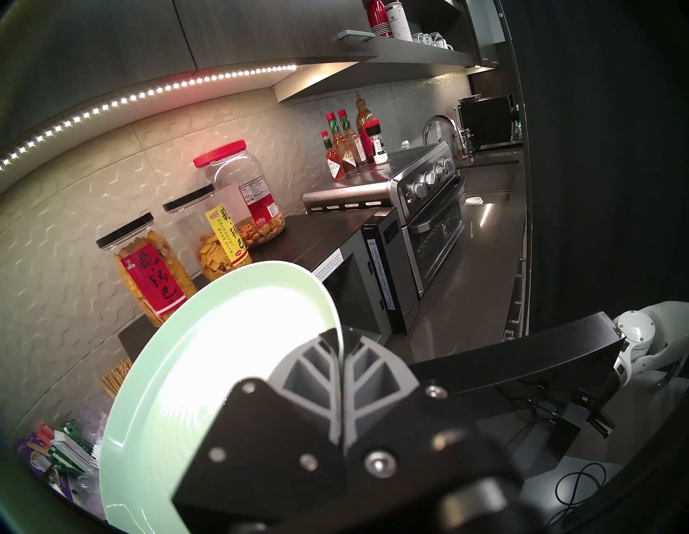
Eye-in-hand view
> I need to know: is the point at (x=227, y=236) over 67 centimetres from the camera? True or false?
False.
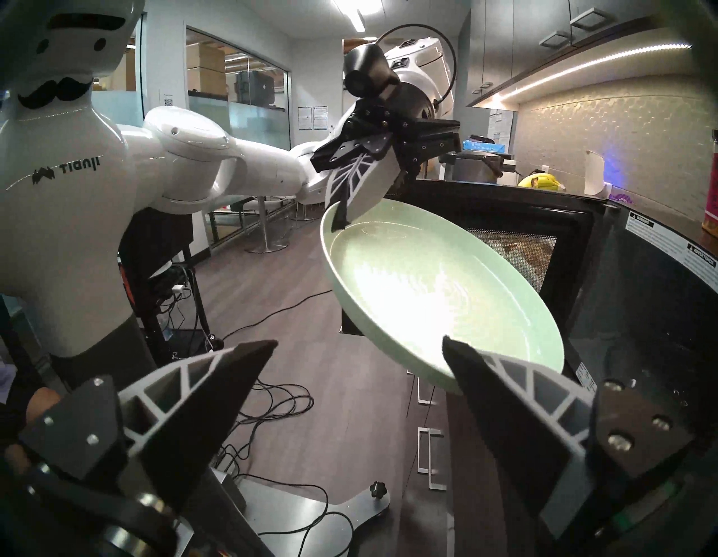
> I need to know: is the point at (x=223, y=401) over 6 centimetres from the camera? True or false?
True.
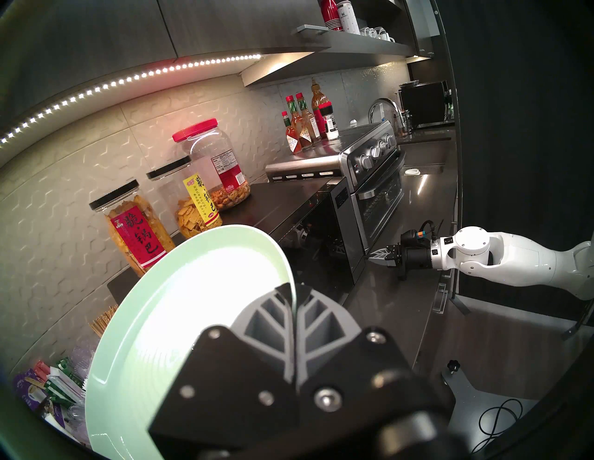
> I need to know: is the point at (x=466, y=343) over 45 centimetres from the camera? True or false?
True.
